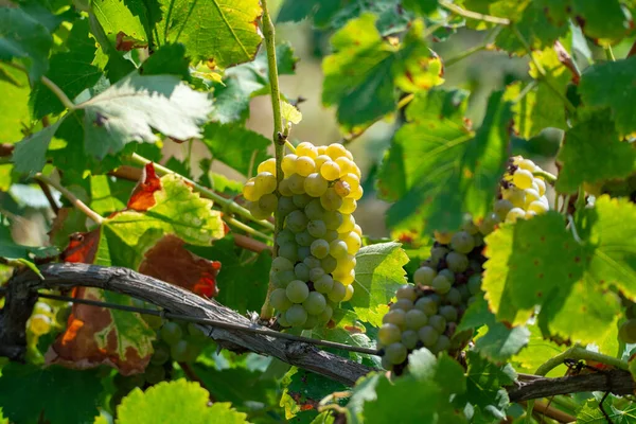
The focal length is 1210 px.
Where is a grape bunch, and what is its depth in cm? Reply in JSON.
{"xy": [454, 274], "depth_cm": 92.0}
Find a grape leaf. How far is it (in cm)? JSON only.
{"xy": [444, 162], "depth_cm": 87.1}
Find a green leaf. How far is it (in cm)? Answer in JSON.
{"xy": [572, 275], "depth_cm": 86.7}
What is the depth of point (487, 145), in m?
0.86
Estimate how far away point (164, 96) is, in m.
0.97
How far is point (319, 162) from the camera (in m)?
1.03
